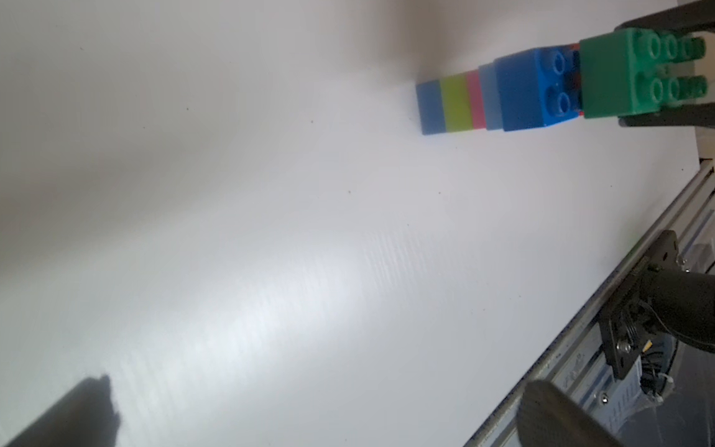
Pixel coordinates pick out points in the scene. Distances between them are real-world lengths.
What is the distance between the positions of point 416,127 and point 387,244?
0.072 m

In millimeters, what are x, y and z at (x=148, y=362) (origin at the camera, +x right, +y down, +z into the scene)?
(-89, 54, 176)

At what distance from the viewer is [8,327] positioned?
0.469ft

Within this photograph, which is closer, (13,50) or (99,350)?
(13,50)

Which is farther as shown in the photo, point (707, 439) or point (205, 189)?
point (707, 439)

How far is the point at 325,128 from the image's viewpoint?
22.2 cm

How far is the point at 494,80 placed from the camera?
206mm

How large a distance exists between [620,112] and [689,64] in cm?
5.4

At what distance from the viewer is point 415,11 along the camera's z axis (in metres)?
0.258

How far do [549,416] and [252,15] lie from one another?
18.5 cm

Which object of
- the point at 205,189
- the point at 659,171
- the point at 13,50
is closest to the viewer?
the point at 13,50

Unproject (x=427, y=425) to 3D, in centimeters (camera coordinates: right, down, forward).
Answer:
(4.2, 11.8, 29.1)

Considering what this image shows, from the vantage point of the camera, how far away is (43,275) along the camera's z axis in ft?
0.486

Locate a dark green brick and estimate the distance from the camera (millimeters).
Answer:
(620, 76), 179 millimeters

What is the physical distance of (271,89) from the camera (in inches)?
7.84

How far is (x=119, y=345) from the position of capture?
6.60 inches

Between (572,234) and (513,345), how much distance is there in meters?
0.120

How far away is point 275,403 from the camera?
0.217 metres
